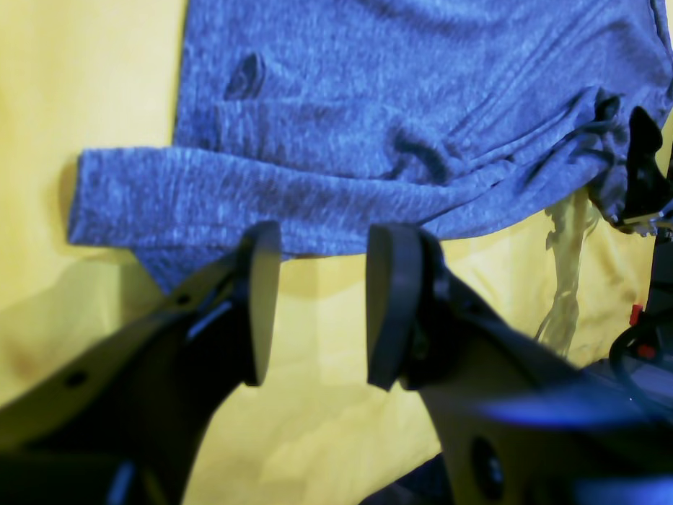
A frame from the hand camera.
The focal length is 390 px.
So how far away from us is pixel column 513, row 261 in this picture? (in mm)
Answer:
355 mm.
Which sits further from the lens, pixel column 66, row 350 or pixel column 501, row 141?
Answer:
Pixel column 501, row 141.
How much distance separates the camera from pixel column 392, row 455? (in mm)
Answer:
278 mm.
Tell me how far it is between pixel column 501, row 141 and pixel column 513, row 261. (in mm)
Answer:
112 mm.
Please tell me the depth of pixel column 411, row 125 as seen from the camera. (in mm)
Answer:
204 mm.
